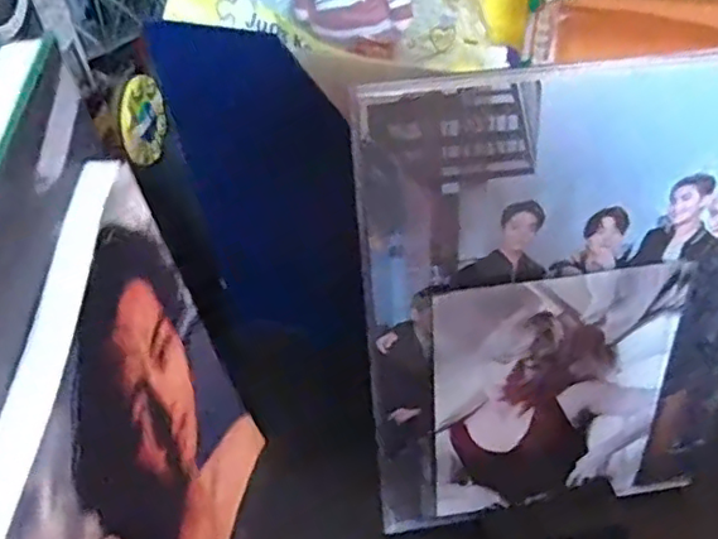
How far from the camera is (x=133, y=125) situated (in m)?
0.548

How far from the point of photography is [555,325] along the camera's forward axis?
0.429 meters

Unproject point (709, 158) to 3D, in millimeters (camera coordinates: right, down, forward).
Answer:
(188, -59, 379)

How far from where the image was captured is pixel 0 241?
30.4 centimetres

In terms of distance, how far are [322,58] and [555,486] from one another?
0.341 meters

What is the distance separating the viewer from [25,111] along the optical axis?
34.1 centimetres

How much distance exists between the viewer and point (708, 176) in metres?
0.386

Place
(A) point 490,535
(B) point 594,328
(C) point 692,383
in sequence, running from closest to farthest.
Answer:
(B) point 594,328
(C) point 692,383
(A) point 490,535

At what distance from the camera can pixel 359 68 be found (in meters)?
0.437

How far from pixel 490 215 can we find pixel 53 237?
8.59 inches

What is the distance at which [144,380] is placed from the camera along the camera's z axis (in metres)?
0.414

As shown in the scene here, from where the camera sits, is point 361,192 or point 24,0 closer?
point 361,192

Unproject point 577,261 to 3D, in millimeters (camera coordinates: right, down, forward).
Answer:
(126, -4, 410)

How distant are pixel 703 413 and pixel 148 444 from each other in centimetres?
38.8

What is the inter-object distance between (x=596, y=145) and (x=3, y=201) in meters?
0.278

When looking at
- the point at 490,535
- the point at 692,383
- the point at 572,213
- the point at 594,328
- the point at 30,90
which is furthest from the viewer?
the point at 490,535

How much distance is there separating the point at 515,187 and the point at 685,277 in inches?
5.17

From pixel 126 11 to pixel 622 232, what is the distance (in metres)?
0.371

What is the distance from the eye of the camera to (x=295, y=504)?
2.615 feet

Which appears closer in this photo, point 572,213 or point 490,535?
point 572,213

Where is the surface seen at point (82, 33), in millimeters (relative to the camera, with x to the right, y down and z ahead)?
(-173, -148, 474)

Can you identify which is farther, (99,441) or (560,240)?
(560,240)

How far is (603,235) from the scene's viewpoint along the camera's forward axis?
0.403 metres
